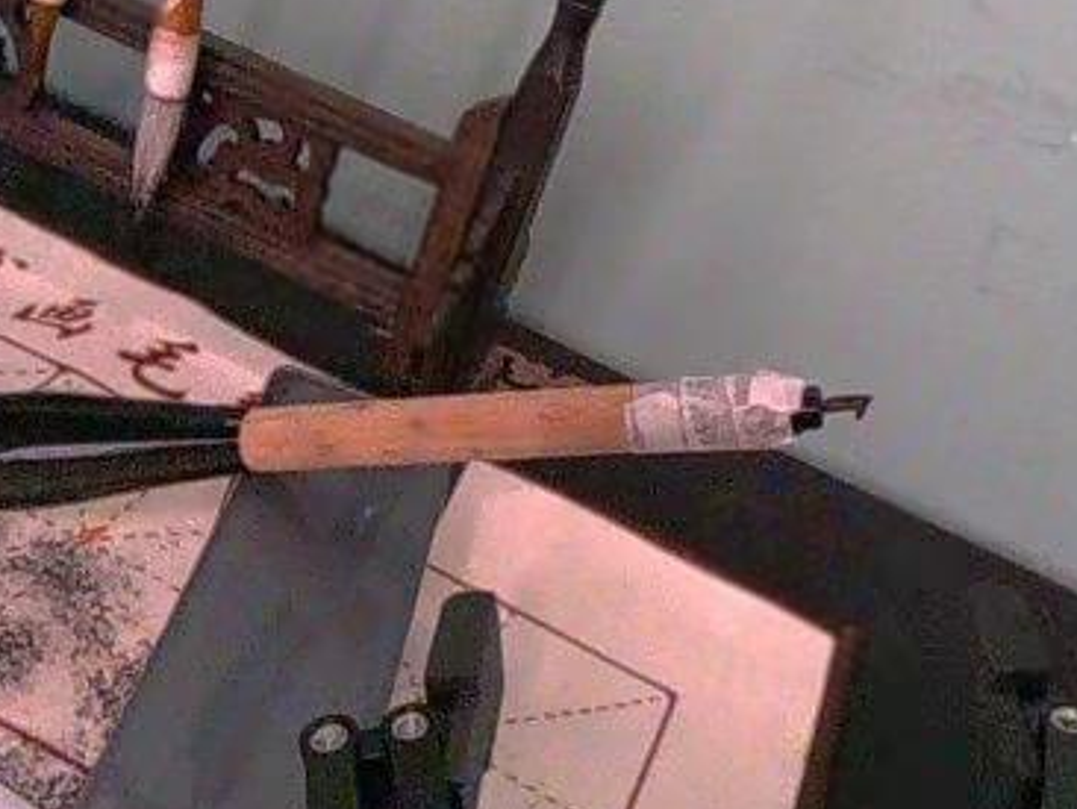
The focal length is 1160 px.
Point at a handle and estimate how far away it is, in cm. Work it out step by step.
Position in the image: (701, 413)
Opposite edges: (242, 436), (818, 407)
Apparent size = √((818 − 242)² + (436 − 407)²) = 577 px
Physical size ≈ 11.6 cm
Depth = focal length × physical size / apparent size = 1160 × 11.6 / 577 = 23.3 cm
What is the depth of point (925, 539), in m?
0.43
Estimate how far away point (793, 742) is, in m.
0.32
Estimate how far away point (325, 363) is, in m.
0.39
